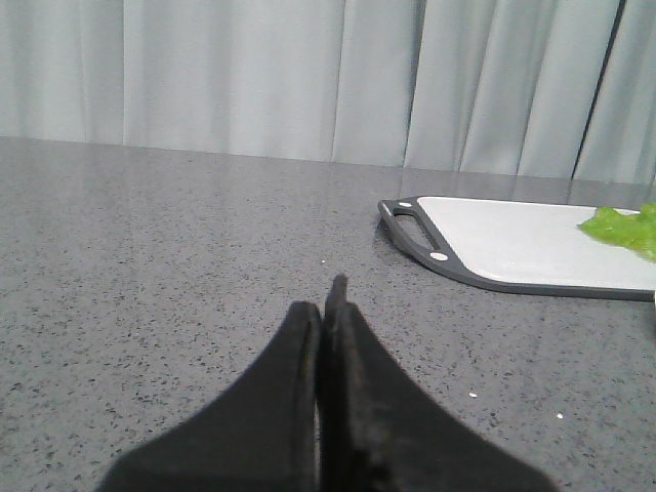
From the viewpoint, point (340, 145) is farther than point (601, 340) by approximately 434 mm.
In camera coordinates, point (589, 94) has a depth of 770 mm.
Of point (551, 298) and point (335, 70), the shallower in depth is point (551, 298).
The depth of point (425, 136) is 773 mm.
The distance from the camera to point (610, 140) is 805 mm.
